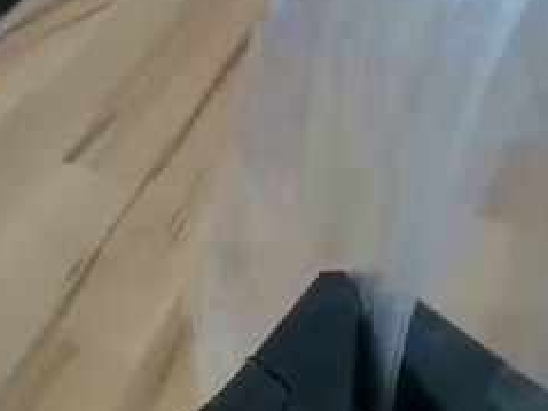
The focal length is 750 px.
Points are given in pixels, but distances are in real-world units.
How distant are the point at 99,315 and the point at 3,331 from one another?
0.125 ft

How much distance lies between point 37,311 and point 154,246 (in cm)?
5.6

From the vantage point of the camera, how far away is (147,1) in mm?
452

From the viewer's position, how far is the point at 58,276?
1.031ft

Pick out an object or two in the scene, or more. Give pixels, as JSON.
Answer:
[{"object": "clear plastic bag", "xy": [494, 109]}]

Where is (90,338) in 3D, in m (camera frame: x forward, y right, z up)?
(0.294, -0.073, -0.052)

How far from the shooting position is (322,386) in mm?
71

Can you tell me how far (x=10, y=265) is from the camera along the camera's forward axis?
0.32 metres

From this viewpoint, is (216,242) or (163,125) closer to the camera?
(216,242)

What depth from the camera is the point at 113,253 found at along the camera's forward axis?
32.2 cm

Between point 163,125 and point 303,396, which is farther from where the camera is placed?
point 163,125

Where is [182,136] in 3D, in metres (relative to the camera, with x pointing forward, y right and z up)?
(0.372, -0.046, 0.035)

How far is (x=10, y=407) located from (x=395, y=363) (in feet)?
0.76

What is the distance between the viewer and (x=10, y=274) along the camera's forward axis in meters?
0.31

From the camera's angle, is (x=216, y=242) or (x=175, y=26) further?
(x=175, y=26)

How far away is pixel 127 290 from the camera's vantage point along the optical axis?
0.31 m

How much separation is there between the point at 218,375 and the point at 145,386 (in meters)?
0.03

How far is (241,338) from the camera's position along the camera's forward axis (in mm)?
288
